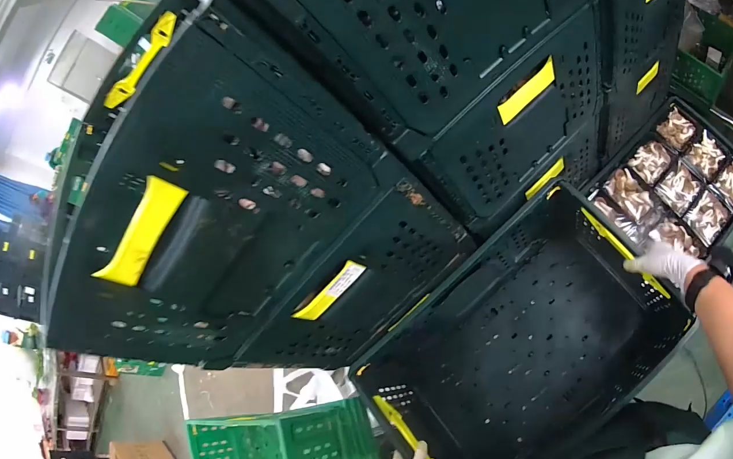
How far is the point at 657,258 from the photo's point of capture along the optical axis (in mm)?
407

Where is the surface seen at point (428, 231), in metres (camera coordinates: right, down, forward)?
(0.094, 0.003, 0.530)

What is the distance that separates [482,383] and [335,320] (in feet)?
1.656

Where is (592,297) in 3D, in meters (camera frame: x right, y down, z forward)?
(0.562, 0.161, 0.744)

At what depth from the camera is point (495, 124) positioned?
0.456m

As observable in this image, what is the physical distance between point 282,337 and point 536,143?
530 millimetres

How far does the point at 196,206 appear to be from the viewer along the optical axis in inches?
11.64

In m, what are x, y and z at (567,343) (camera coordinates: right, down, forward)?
(0.496, 0.279, 0.744)

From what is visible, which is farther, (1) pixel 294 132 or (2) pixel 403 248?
(2) pixel 403 248

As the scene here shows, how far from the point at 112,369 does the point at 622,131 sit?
177.64 inches

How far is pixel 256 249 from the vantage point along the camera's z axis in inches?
14.43

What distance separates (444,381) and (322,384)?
860 millimetres

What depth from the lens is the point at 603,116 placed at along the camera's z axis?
61.8cm

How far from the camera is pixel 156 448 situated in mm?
2257

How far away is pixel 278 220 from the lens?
355 mm

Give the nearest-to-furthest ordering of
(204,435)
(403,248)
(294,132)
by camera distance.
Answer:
(294,132) < (403,248) < (204,435)

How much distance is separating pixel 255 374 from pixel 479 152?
1.825 m

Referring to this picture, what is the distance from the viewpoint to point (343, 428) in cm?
71.1

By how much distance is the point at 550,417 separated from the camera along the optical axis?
2.316 feet

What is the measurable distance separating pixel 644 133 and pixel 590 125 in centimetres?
39.5

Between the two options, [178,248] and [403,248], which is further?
[403,248]

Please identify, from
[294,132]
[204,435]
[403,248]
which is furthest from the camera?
[204,435]
